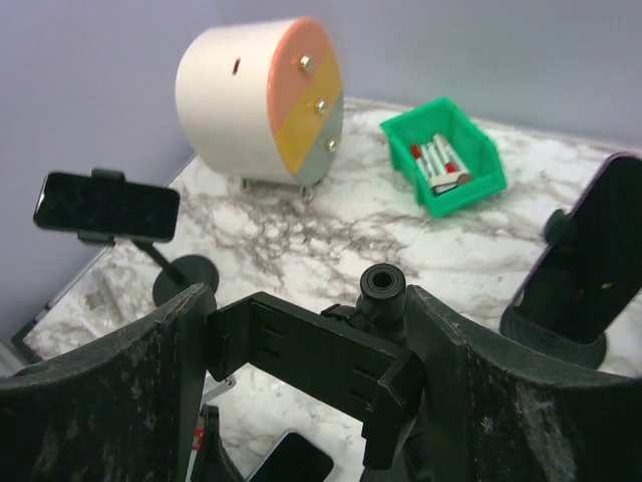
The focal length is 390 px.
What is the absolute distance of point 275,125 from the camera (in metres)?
0.526

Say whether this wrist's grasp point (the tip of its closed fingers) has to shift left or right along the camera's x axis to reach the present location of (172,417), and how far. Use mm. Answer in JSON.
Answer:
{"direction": "left", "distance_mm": 35}

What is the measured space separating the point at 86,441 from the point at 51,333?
0.727 metres

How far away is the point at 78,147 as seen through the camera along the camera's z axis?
69.1 cm

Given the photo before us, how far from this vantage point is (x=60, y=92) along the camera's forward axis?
642 millimetres

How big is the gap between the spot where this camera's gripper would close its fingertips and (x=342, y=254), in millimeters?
456

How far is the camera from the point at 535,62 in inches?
22.87

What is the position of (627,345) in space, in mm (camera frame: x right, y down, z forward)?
(343, 115, 439)

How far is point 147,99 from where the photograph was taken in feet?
2.528

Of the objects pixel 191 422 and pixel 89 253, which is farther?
pixel 89 253

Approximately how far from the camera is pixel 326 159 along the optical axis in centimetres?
68.0

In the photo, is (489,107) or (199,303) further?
(489,107)

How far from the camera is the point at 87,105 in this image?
0.683 m

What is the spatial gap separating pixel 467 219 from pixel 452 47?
0.285 metres

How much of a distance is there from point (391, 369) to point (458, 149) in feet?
2.007

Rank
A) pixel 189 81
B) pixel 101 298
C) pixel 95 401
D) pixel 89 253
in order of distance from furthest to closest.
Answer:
pixel 89 253, pixel 101 298, pixel 189 81, pixel 95 401

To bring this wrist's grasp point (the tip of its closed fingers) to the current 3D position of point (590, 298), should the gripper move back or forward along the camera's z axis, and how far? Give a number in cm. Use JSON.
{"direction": "forward", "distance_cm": 15.1}

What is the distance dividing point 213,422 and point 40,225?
28.1cm

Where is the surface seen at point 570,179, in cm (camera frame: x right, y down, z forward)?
(37.0, -9.7, 58.5)

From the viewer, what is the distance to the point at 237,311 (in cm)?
13.7

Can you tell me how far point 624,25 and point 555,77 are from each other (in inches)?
3.96

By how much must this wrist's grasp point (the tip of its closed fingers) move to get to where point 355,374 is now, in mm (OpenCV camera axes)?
(16, 21, -28)

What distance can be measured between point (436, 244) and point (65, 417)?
0.553 metres

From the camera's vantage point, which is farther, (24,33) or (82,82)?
(82,82)

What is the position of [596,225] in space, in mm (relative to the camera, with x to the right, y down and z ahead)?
(197, -13, 281)

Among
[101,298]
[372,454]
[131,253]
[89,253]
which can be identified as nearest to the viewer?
[372,454]

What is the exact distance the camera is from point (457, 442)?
90 millimetres
